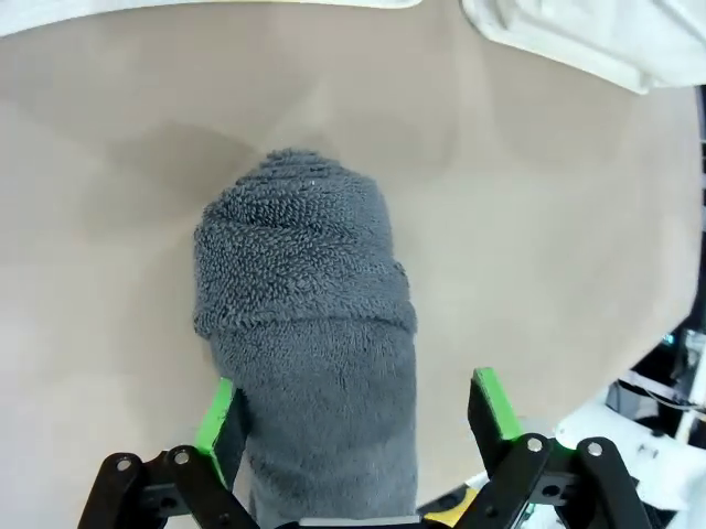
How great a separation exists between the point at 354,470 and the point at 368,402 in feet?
0.087

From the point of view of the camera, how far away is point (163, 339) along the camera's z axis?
0.530 ft

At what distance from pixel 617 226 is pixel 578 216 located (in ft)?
0.263

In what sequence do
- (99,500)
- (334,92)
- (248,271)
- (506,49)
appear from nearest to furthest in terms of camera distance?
(99,500) → (248,271) → (334,92) → (506,49)

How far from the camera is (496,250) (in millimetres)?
246

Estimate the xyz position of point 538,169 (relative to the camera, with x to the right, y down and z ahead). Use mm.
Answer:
(131, -72, 256)

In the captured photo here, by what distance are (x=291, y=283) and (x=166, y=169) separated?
0.082 metres

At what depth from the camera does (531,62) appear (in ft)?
0.788

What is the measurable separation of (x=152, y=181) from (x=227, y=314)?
7.3 centimetres

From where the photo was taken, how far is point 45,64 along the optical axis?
11.6 centimetres

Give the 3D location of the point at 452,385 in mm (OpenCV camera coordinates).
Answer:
(65, 74, 246)

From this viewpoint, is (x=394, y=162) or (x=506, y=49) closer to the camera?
(x=394, y=162)

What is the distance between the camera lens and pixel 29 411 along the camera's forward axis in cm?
13.3

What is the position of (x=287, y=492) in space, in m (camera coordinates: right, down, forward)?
(-0.023, 0.079, 0.127)

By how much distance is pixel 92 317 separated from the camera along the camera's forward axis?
14.5 centimetres

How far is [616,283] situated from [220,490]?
1.290 ft

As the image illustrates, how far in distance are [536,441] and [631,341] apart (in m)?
0.407

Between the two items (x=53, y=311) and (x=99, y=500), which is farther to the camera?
(x=53, y=311)

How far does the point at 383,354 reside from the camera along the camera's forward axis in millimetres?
128

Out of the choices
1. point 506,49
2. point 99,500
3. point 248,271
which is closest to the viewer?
point 99,500

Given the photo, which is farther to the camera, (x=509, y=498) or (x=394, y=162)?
(x=394, y=162)

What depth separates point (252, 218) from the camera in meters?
0.123

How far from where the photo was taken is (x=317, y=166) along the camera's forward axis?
13.5 centimetres
